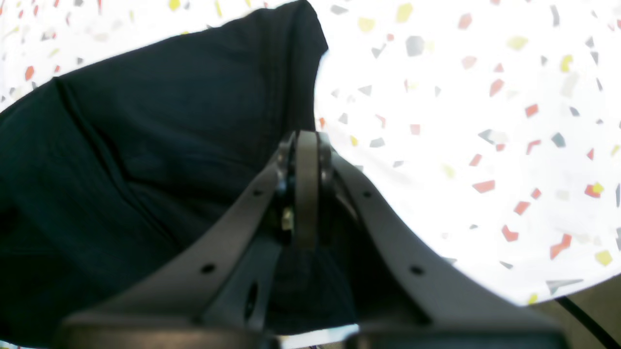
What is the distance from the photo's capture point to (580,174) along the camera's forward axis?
17.0cm

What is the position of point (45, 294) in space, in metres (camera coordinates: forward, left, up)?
(0.200, 0.203, -0.092)

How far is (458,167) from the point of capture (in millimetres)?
180

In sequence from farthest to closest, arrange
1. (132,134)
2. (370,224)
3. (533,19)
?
(132,134)
(533,19)
(370,224)

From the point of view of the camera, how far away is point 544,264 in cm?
17.5

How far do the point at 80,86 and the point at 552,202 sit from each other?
351 mm

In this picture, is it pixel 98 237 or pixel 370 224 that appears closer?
pixel 370 224

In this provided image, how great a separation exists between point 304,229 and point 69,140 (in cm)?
21.9

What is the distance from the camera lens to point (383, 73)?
18.2cm

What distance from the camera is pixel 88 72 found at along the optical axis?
204 mm

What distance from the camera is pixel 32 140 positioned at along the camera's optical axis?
0.20m

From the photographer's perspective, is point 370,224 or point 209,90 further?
point 209,90

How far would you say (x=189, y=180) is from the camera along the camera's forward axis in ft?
0.66

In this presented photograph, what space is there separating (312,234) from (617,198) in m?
0.21

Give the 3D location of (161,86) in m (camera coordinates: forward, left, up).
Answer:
(0.199, 0.112, 0.066)

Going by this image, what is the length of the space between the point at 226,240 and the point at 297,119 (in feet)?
0.45

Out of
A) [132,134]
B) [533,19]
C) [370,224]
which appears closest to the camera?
[370,224]

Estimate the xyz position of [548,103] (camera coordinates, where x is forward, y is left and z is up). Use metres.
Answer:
(0.170, -0.154, 0.046)

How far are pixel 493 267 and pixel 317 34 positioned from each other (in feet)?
0.66

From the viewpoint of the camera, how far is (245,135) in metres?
0.20

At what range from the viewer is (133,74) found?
0.20 metres

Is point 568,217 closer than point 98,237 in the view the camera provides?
Yes

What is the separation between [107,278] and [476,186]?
0.897 feet
